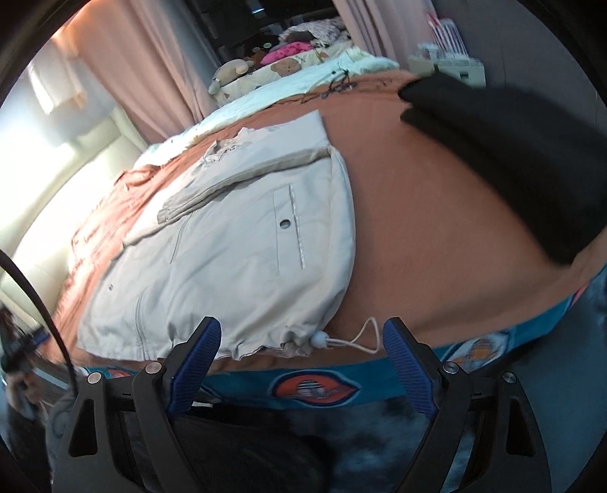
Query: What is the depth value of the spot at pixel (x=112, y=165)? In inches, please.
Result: Approximately 48 inches.
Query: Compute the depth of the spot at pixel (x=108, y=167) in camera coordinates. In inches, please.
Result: Approximately 46 inches.
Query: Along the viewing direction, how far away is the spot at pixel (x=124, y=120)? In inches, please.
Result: Approximately 51 inches.
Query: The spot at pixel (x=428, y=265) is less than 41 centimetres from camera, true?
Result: Yep.
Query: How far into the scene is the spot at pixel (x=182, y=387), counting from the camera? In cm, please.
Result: Approximately 6 centimetres.
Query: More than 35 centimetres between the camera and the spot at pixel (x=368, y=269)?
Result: Nope.
